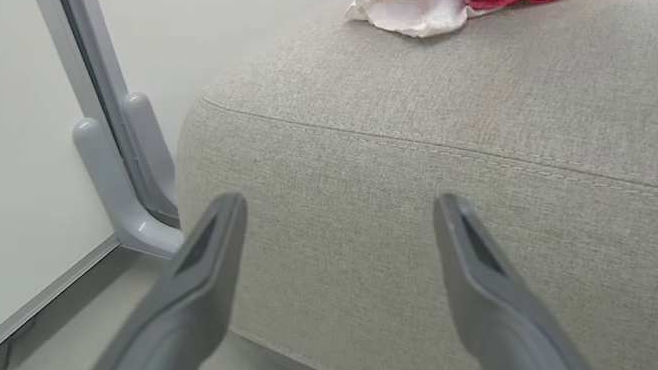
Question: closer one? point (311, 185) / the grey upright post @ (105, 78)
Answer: point (311, 185)

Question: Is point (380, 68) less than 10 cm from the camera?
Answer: no

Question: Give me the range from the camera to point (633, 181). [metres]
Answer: 0.230 m

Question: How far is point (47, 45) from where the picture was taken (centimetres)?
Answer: 54.9 cm

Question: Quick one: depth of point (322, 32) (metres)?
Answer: 0.404 m

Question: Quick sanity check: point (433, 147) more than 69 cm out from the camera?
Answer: no

